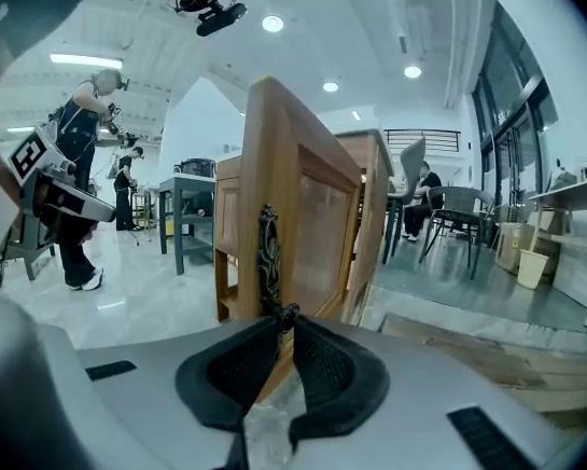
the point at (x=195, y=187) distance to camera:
1.088 m
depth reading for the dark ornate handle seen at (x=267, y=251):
0.107 m
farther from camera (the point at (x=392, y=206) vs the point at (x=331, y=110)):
The point at (x=331, y=110)
